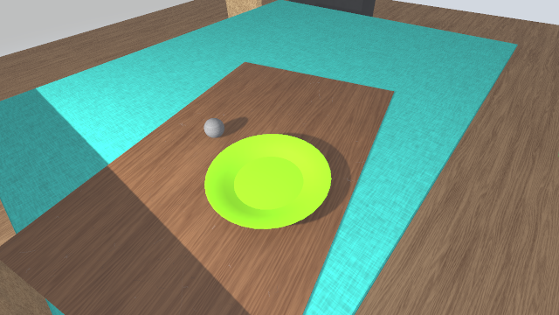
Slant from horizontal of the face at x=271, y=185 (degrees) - 0°
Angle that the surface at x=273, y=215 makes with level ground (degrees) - 23°
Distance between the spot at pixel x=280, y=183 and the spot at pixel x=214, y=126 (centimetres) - 17.9 centimeters
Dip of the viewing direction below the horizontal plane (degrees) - 44°
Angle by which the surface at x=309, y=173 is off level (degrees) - 22°
